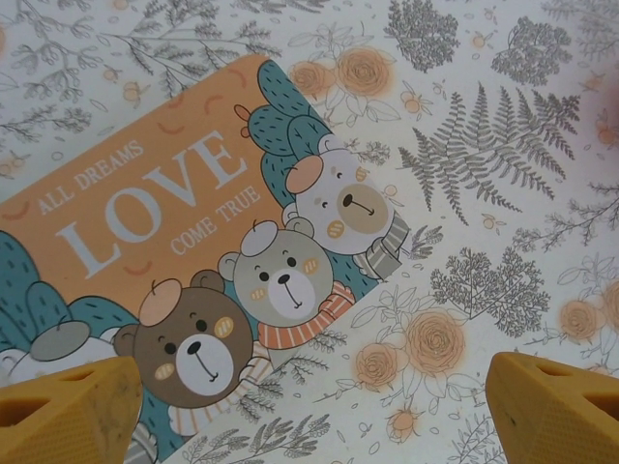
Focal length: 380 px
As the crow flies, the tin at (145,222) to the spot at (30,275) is 0.051 metres.
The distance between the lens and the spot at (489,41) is 0.294 metres.
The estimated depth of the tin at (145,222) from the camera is 0.169 metres.
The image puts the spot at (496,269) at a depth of 0.261 metres.
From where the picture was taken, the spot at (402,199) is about 0.262 metres away.
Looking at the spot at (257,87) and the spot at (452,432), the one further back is the spot at (452,432).
